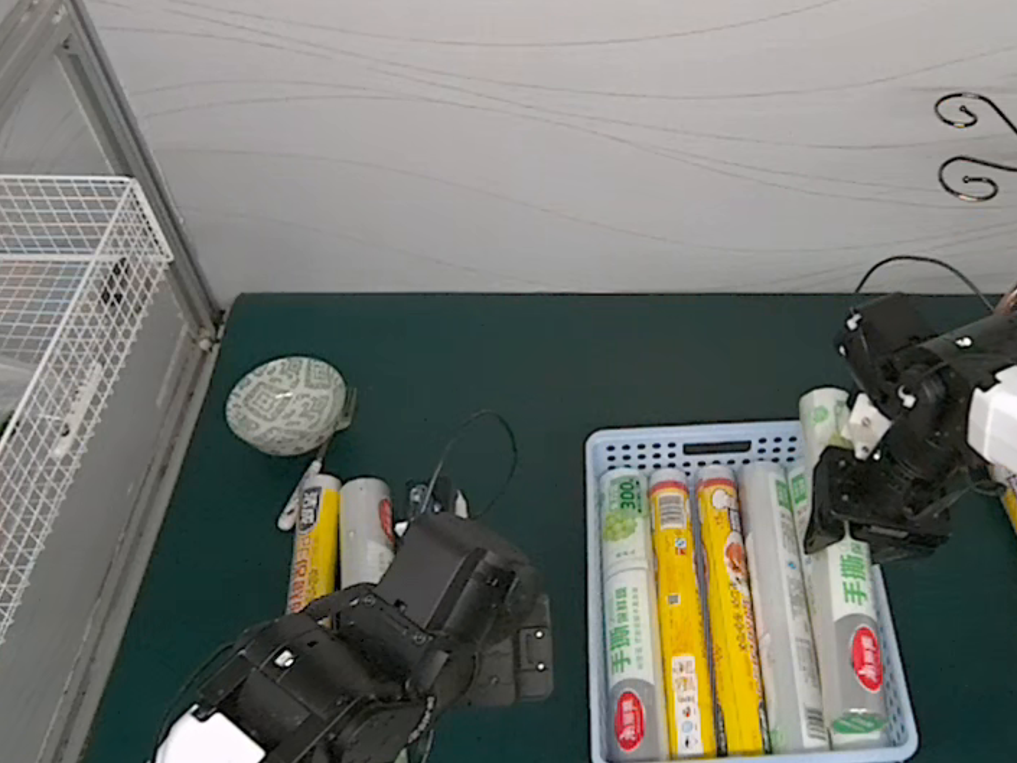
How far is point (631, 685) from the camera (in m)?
0.89
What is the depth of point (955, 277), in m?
0.75
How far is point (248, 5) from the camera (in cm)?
97.9
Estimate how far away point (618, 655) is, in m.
0.91
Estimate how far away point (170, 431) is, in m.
1.17
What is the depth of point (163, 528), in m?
1.04
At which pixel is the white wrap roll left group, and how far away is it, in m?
(771, 535), 0.981 m
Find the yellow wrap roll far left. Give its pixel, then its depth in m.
(318, 501), 1.013 m
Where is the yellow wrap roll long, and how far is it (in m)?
(678, 574), 0.963 m
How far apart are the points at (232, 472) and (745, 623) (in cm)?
54.2
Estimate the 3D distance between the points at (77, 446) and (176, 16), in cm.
47.8
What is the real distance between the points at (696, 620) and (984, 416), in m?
0.40
